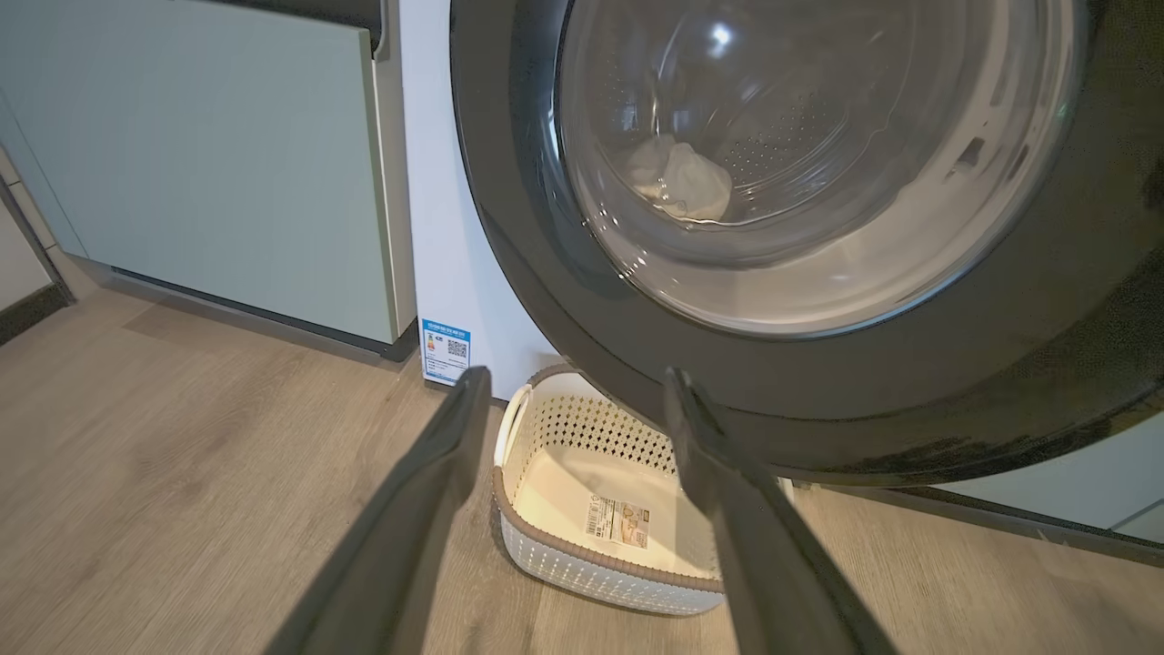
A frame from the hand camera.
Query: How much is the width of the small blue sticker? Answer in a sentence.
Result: It measures about 72 millimetres.
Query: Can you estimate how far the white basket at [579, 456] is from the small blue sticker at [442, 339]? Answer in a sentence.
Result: That's roughly 250 millimetres.
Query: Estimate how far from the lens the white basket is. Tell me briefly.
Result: 626 millimetres or so.
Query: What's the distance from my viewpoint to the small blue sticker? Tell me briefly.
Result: 607 millimetres from the camera.
